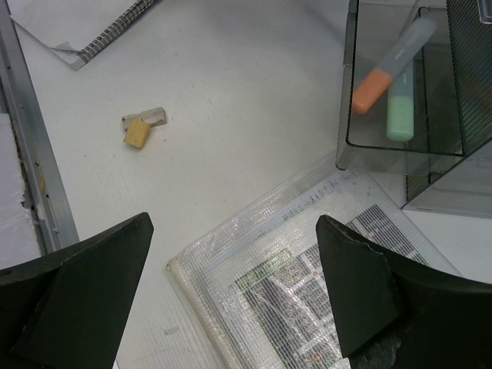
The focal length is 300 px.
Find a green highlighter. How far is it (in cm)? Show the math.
Location: (398, 121)
Endpoints: (387, 101), (413, 101)
Span in pixels = 413 − 387 = 26 px
Real span ≈ 2.4 cm
Depth = focal length × real span / span in pixels = 300 × 2.4 / 26 = 27.7 cm
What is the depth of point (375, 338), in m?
0.085
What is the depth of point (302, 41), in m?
0.428
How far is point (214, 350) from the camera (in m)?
0.284
